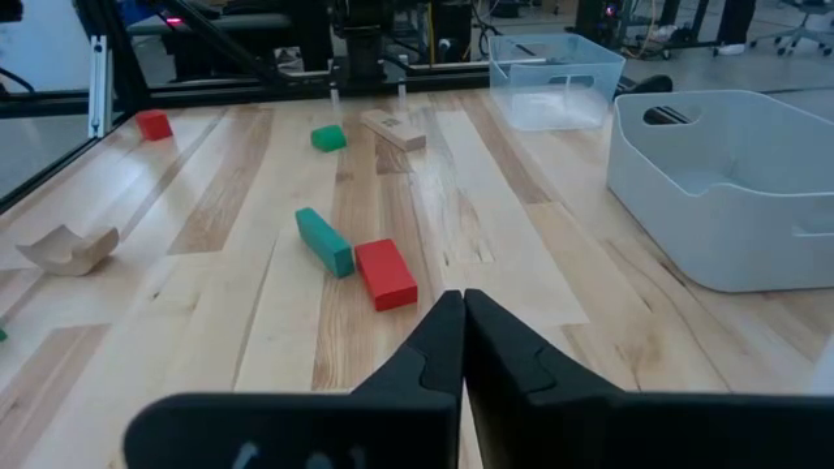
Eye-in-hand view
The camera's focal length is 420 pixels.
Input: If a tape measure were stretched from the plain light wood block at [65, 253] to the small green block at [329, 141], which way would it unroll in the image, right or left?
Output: Right.
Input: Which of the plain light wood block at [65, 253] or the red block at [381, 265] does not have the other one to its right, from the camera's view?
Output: The red block.
